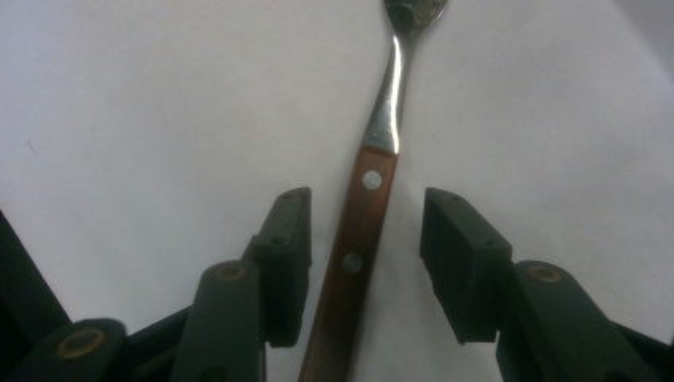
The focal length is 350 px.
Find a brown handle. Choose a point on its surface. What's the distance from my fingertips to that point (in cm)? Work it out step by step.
Where the fingertips would meet: at (364, 211), depth ~ 11.2 cm
Brown handle: at (363, 210), depth ~ 11.4 cm
Forward = object depth - fingertip depth = 11.4 - 11.2 = 0.2 cm
Right of the fingertips ~ 0.0 cm
Down from the fingertips ~ 0.0 cm
Total distance = sqrt(forward**2 + right**2 + down**2) = sqrt(0.2**2 + 0.0**2 + 0.0**2) = 0.2 cm
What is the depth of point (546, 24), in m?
0.119
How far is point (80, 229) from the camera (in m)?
0.125
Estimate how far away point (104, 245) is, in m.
0.125
